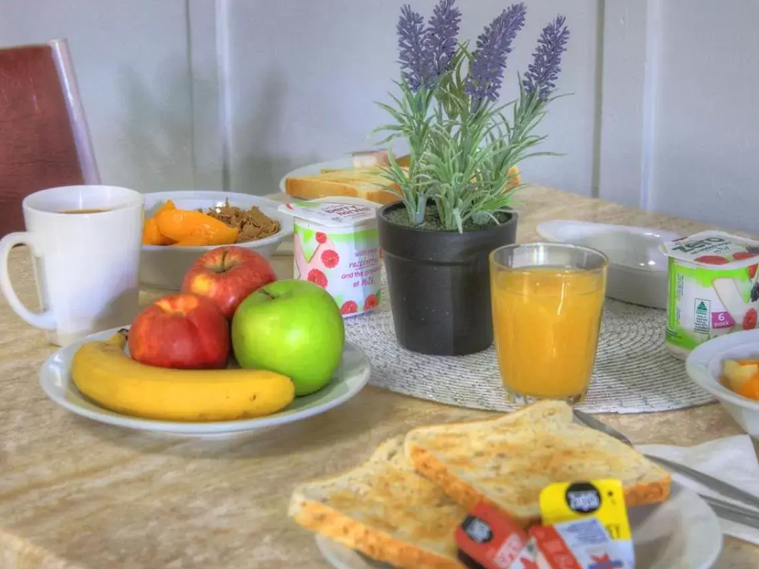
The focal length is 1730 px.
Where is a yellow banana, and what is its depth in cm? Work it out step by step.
Position in the image: (175, 388)
Edges: (72, 373), (289, 402)
Span in pixels = √((289 − 72)² + (402 − 373)²) = 219 px
Actual span ≈ 13.2 cm
Distance = focal length × actual span / span in pixels = 1730 × 13.2 / 219 = 104.3 cm
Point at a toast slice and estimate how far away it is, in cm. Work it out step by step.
Position in the image: (529, 461)
Edges: (407, 452), (670, 475)
Span in pixels = √((670 − 407)² + (475 − 452)²) = 264 px
Actual span ≈ 14.9 cm
Distance = focal length × actual span / span in pixels = 1730 × 14.9 / 264 = 97.6 cm
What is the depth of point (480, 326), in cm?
120.9
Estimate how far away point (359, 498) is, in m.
0.924
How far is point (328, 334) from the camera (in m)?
1.089
